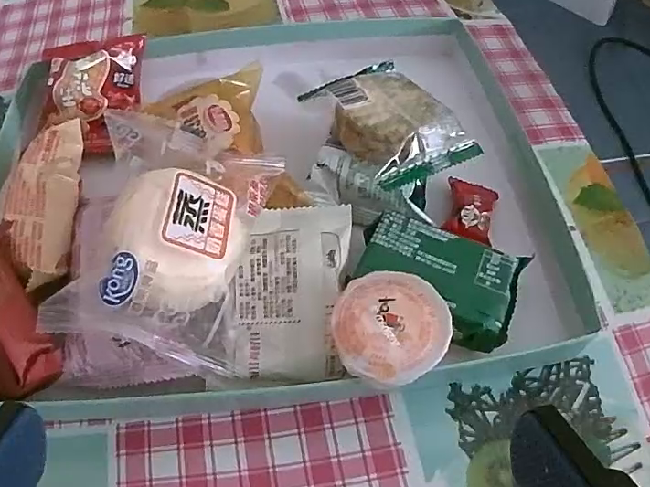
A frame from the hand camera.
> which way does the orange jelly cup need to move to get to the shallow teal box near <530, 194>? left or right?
Right.
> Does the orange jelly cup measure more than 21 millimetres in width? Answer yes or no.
Yes.
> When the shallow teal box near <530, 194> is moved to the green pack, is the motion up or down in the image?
Down.
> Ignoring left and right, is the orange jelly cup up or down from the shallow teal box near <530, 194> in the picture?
Down.
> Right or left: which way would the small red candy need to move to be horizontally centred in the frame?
Left.
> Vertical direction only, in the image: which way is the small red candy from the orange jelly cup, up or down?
Up.
